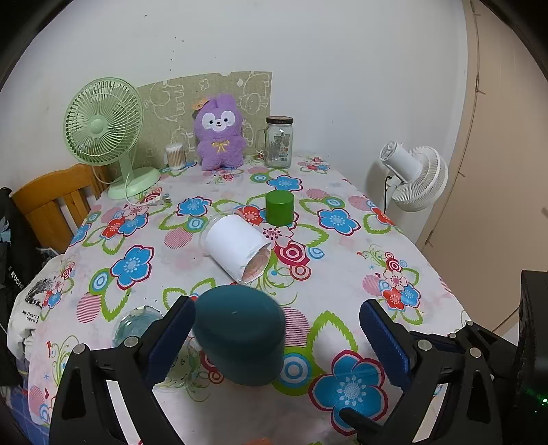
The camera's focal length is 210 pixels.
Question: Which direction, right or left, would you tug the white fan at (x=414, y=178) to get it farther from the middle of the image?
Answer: Right

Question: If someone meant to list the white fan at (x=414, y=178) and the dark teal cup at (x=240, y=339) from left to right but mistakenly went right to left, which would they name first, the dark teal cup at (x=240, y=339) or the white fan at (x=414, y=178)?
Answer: The white fan

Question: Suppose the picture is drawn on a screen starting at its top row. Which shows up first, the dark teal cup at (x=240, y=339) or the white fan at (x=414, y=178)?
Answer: The white fan

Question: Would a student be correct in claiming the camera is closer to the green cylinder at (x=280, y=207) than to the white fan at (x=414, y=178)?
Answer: Yes

